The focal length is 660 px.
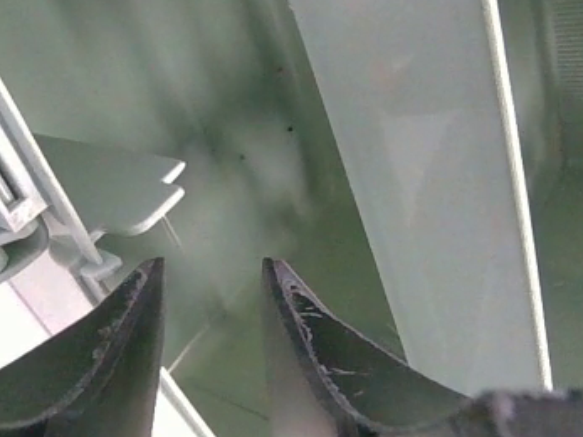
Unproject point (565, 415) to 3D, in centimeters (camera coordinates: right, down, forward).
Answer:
(1.4, 1.0, 3.6)

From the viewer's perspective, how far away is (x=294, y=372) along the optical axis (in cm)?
8.6

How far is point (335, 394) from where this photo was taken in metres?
0.077

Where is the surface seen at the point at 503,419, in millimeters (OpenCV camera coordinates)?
(11, 10, 36)

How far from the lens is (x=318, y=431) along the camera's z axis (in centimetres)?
6.3

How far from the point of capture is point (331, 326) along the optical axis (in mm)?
104

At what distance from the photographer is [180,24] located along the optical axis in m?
0.192

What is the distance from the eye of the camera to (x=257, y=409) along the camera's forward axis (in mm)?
264

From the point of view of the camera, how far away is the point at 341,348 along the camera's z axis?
0.096 metres

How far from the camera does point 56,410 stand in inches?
2.60

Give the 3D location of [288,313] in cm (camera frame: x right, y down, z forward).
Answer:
(-0.1, 1.6, 11.1)

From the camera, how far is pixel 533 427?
35mm
